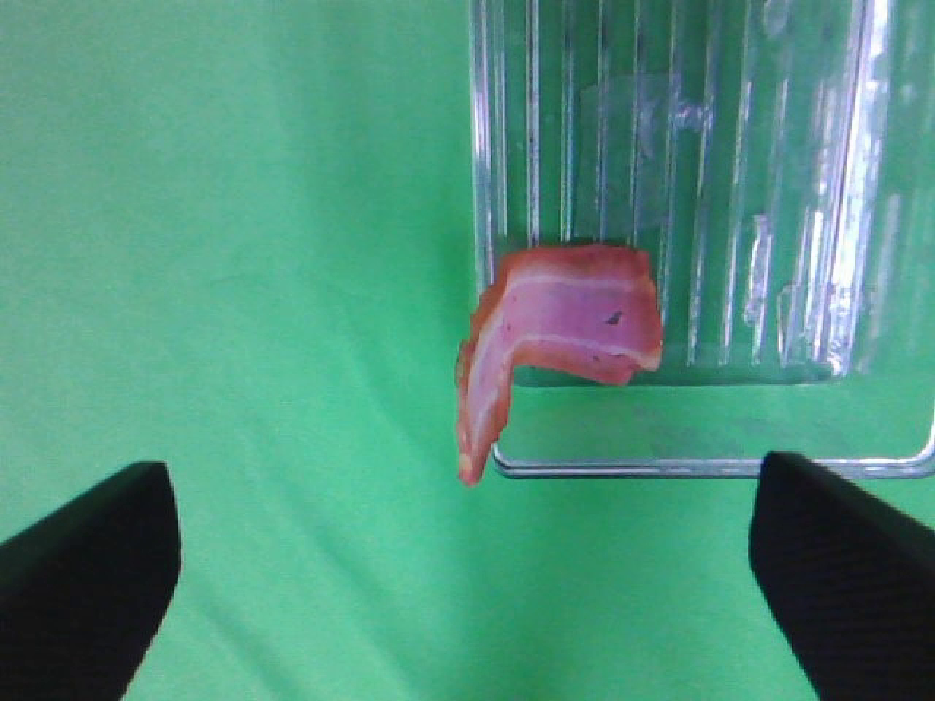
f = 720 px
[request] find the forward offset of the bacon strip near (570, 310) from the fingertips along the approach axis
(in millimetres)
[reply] The bacon strip near (570, 310): 127 millimetres.
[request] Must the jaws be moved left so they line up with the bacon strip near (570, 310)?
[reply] no
